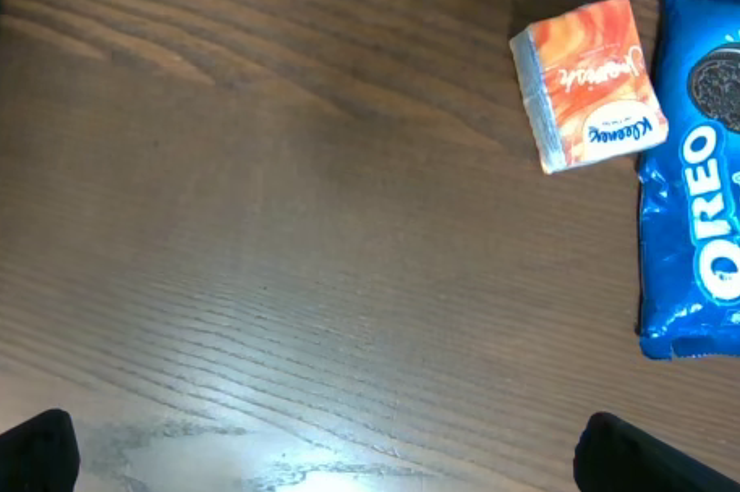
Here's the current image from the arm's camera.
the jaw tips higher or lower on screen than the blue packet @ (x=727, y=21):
Lower.
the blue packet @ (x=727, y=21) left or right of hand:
Right.
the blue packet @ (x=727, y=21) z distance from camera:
25 centimeters.
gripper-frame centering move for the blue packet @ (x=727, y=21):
19 centimeters right; 6 centimeters up.
